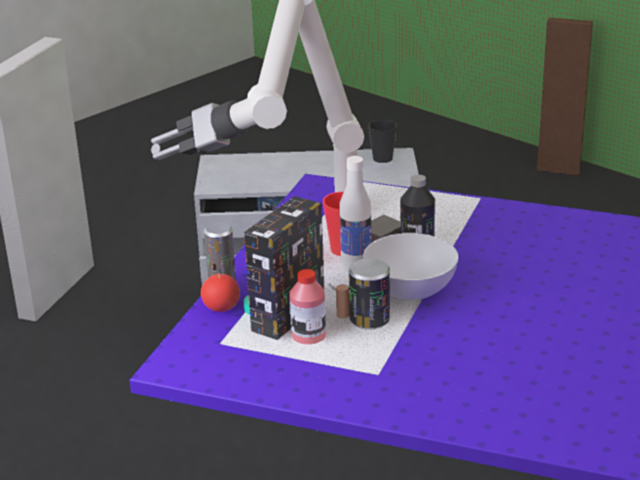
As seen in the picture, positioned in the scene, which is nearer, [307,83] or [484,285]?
[484,285]

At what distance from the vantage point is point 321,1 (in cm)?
548.7

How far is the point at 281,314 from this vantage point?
208.8 centimetres

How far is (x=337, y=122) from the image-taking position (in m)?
2.396

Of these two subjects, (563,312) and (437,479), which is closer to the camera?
(563,312)

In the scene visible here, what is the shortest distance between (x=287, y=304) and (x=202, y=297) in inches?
6.90

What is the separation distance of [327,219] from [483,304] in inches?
14.16

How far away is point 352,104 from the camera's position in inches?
211.19

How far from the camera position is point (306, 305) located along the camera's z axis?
6.715ft

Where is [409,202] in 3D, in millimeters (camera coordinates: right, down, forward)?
(175, -73, 2312)

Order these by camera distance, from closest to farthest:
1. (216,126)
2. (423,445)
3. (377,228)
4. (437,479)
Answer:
(423,445), (216,126), (377,228), (437,479)

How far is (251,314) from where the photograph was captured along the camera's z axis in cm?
210.7

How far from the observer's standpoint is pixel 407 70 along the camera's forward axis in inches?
207.32

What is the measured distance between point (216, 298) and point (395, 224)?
1.478ft

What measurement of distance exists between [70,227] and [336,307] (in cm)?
198.8

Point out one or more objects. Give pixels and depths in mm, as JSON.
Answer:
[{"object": "can", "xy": [369, 293], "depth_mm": 2081}, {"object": "bottle", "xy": [307, 309], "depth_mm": 2051}]

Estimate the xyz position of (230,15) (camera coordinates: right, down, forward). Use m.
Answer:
(-0.437, -1.096, 5.762)

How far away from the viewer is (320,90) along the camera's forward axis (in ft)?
7.772
